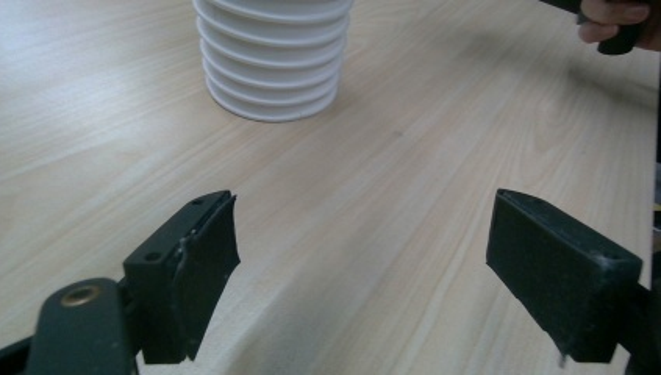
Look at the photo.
**Question:** farther from camera: the surface at (x=475, y=160) or the surface at (x=550, y=125)?
**Answer:** surface at (x=550, y=125)

**Question:** Camera distance of the surface at (x=349, y=297)? Report lengths in meters.
**Answer:** 0.142

**Question:** Where along the depth axis is the surface at (x=607, y=149), counting from the camera? Report lengths in meters.
**Answer:** 0.241

**Question:** Which of these is closer to the viewer: the surface at (x=478, y=150) or the surface at (x=63, y=277)?
**Answer:** surface at (x=63, y=277)

**Question:** what is distance of the surface at (x=368, y=135) to the camera
Report lengths in meters.
**Answer:** 0.212

**Question:** Q: distance between the surface at (x=349, y=297) and the surface at (x=478, y=150)? Report lengths in meters.
**Answer:** 0.135

**Question:** What is the distance between the surface at (x=368, y=135) and the surface at (x=475, y=160), measured point to point? Report lengths in meters.
**Answer:** 0.069

